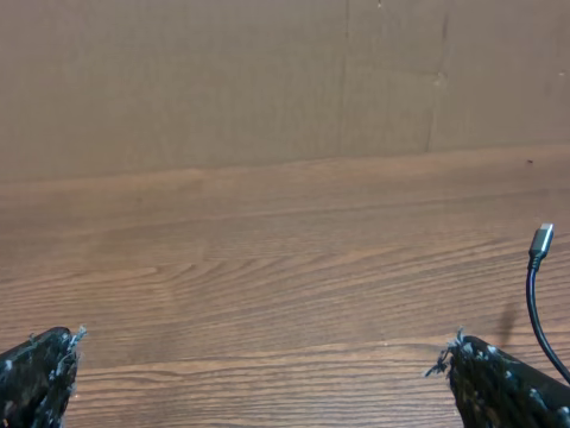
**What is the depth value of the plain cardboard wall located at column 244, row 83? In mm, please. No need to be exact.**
562

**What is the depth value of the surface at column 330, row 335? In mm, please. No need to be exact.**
312

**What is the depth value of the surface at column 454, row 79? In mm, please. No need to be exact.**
595

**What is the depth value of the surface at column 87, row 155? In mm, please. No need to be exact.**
584

